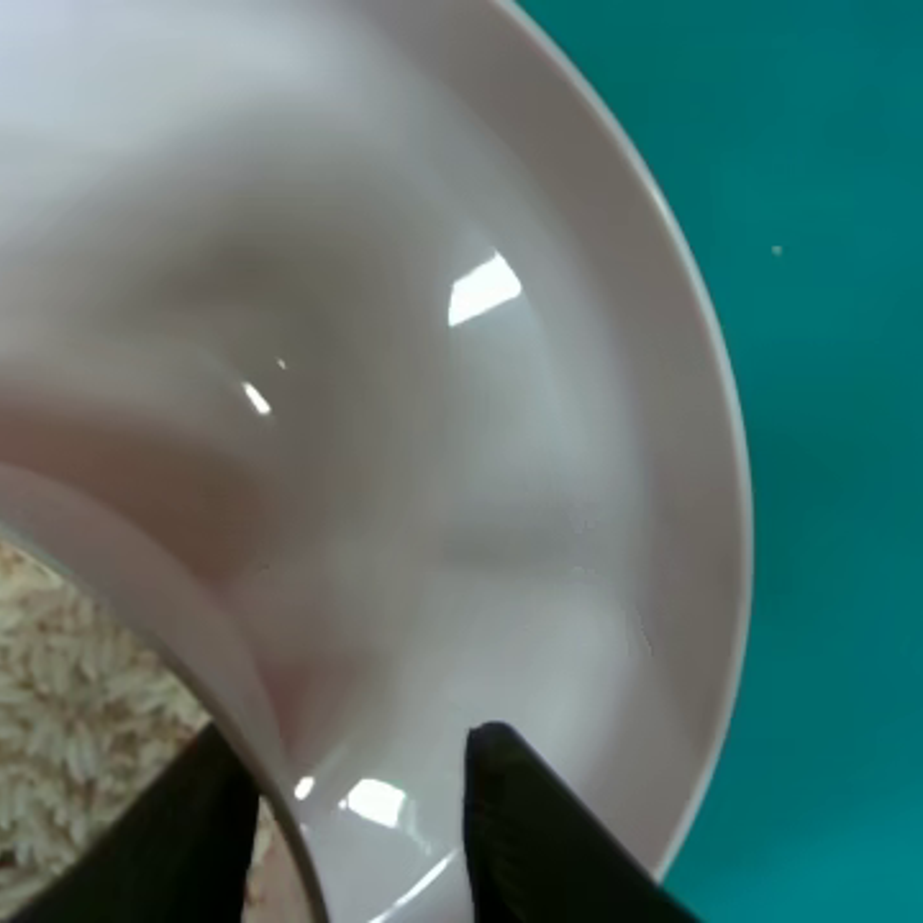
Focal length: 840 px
How far into the scene is the pinkish-white bowl at column 308, row 283, counting from the camera? Measure in centimetres.

11.6

I need to line up with the pinkish-white bowl at column 308, row 283. How far sideways? Measure in centimetres. Positive means right.

-0.7

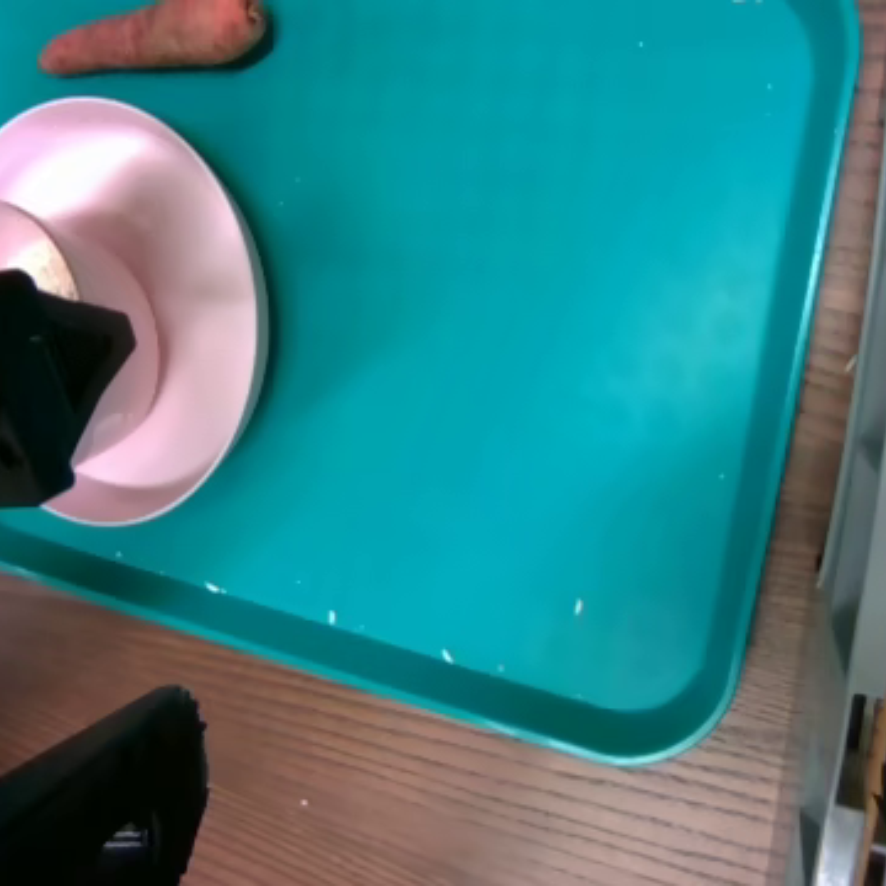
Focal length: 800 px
How far into the scene is the orange carrot-like stick at column 158, row 38, counting from the camera? Measure in centimetres.

31.6

I need to line up with the orange carrot-like stick at column 158, row 38. How far sideways? Measure in centimetres. Positive means right.

-15.5

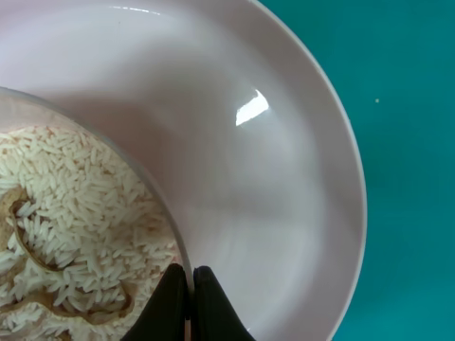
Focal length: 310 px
How far into the scene is the pinkish-white bowl at column 265, row 170, counting from the camera? Measure in centimetres.

12.2

I need to line up with the pinkish-white bowl at column 265, row 170. How far sideways? Measure in centimetres. Use signs: + is right.

3.1

